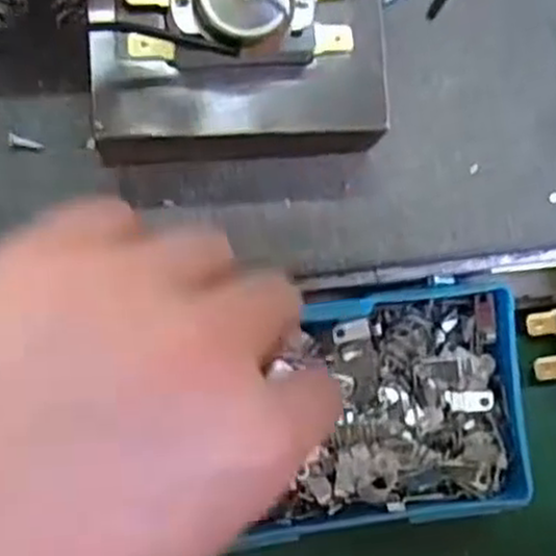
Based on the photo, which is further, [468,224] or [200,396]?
[468,224]

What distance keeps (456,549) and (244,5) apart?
197 mm

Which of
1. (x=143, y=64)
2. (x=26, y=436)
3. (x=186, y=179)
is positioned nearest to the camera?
(x=26, y=436)

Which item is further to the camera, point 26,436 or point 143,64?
point 143,64

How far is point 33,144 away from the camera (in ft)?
0.79

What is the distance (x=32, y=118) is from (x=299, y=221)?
0.09 meters

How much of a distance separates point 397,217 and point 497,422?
2.91 inches

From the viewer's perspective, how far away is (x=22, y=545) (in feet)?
0.47

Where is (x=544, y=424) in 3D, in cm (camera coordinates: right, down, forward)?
(9.3, 5.1, 28.6)

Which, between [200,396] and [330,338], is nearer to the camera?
[200,396]

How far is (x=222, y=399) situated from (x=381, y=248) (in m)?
0.10

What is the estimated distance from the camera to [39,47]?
24.0cm

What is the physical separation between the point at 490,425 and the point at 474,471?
0.051 ft

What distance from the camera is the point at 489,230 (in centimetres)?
25.3

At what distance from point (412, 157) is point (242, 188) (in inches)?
2.12

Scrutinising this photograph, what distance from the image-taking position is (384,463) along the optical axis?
10.37 inches

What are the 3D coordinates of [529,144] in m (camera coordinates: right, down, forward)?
(0.079, -0.042, 0.257)

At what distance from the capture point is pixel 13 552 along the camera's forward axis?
0.14 m

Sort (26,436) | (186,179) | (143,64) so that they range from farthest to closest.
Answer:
1. (186,179)
2. (143,64)
3. (26,436)

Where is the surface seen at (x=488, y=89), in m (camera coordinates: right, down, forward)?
(0.066, -0.059, 0.257)

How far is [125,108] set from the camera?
0.716ft

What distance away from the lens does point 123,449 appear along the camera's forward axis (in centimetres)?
15.5

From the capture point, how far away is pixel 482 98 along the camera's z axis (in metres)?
0.26
